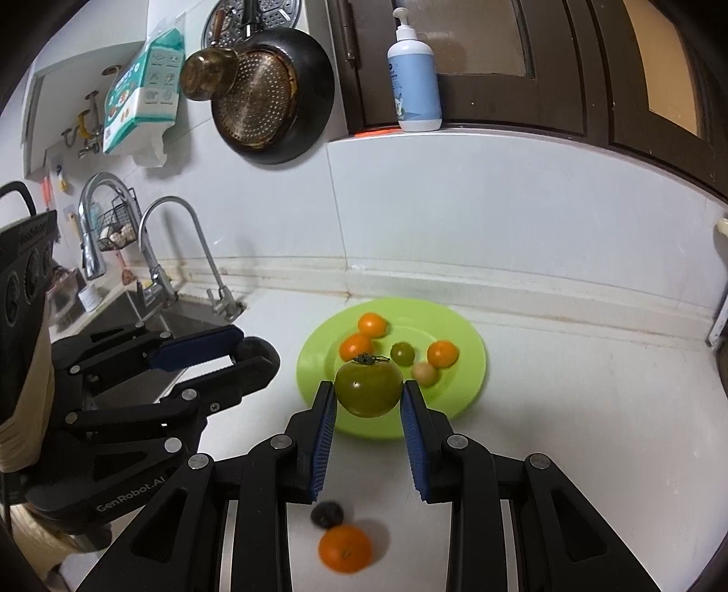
If you rotated this photo by 180 degrees, would the green tomato near 367,385 be the lower of the two, compared with the dark fruit near 327,514?
Yes
If the camera's far clipping plane were pulled steadily inward, which of the dark fruit near 327,514 or the green tomato near 367,385 would get clipped first?
The dark fruit
